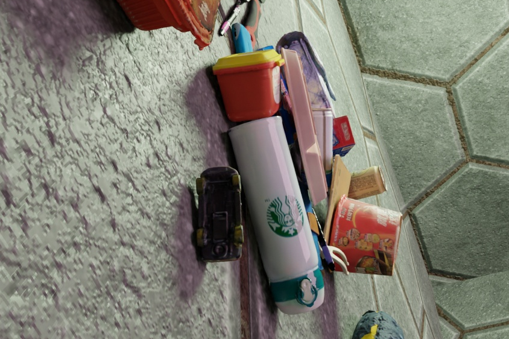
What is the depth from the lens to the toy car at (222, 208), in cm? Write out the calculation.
Edge pixels: (219, 166), (219, 262)
Actual size across the view ~ 9.0 cm
Size in the image = 262 - 166 = 96 px
Focal length ~ 550 px
Distance = focal length * actual size / size in the image = 550 * 9.0 / 96 = 51.6 cm
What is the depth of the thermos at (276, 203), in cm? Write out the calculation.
Edge pixels: (254, 120), (305, 312)
Actual size across the view ~ 23.3 cm
Size in the image = sqrt((305 - 254)**2 + (312 - 120)**2) = 199 px
Distance = focal length * actual size / size in the image = 550 * 23.3 / 199 = 64.4 cm
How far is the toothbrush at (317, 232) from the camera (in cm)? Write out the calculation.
Edge pixels: (299, 176), (330, 272)
Actual size across the view ~ 15.3 cm
Size in the image = sqrt((330 - 299)**2 + (272 - 176)**2) = 101 px
Distance = focal length * actual size / size in the image = 550 * 15.3 / 101 = 83.3 cm
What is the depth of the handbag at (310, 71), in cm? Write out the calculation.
Edge pixels: (285, 33), (331, 108)
Actual size across the view ~ 16.3 cm
Size in the image = sqrt((331 - 285)**2 + (108 - 33)**2) = 88 px
Distance = focal length * actual size / size in the image = 550 * 16.3 / 88 = 101.9 cm
